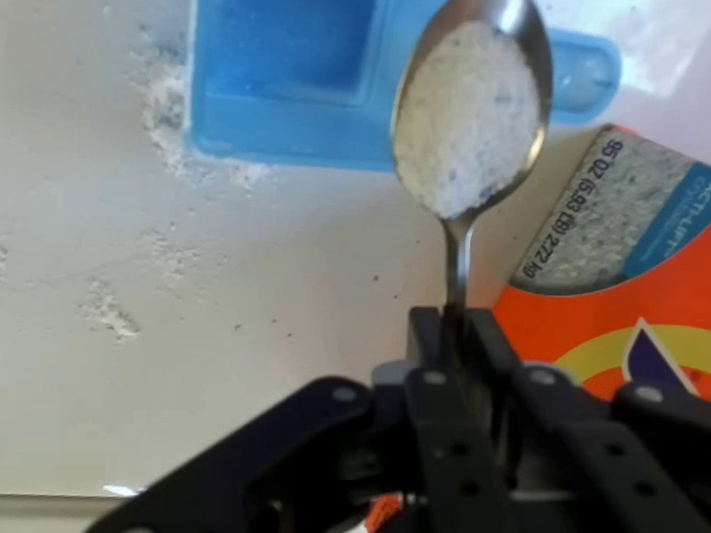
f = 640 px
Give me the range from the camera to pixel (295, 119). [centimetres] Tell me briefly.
18.7 cm.
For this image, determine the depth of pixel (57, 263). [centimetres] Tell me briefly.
Looks like 20.1 cm.
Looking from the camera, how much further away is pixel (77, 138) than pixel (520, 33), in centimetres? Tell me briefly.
Just about 3.6 cm.
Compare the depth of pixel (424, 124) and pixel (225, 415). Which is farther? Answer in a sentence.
Pixel (225, 415) is more distant.
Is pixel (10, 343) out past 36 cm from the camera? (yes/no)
no
